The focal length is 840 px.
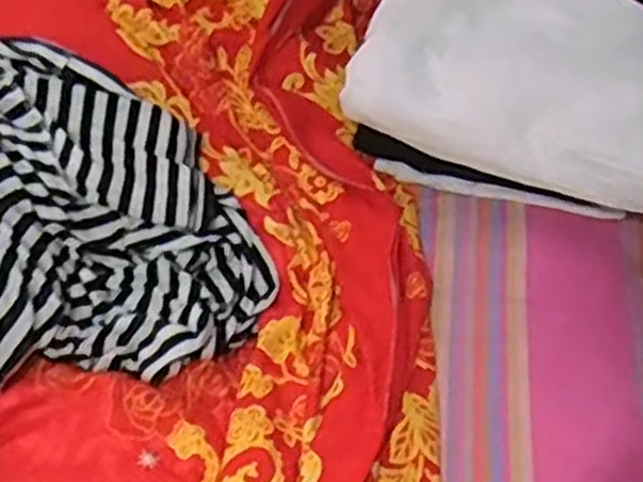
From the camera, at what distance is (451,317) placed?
2.736 feet

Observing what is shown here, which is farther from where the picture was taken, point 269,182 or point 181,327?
point 269,182

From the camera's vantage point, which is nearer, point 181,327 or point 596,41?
point 181,327

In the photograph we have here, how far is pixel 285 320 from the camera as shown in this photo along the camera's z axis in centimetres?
81.8

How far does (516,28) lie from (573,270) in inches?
10.44

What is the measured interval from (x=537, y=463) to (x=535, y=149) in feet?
1.025

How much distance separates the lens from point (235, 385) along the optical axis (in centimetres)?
77.6

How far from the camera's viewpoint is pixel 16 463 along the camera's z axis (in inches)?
28.51

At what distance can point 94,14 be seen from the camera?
88.2cm

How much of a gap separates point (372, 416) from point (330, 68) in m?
0.434

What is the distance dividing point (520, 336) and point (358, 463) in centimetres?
22.8

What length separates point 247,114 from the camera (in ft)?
3.140

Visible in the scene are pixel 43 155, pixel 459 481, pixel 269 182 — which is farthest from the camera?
pixel 269 182

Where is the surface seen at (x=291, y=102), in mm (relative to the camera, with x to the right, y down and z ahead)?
(-29, -154, 947)

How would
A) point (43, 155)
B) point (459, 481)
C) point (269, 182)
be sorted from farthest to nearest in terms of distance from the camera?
point (269, 182) → point (43, 155) → point (459, 481)

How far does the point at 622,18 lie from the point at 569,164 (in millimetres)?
176

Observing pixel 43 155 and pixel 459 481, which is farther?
pixel 43 155

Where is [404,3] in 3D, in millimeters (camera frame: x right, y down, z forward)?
(90, -247, 871)

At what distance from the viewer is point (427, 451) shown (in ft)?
2.419

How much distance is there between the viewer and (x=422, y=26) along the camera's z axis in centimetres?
87.0

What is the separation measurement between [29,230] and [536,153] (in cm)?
48.8

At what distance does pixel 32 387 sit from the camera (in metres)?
0.746

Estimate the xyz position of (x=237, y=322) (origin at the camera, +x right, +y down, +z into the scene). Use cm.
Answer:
(-7.6, 7.7, 80.3)
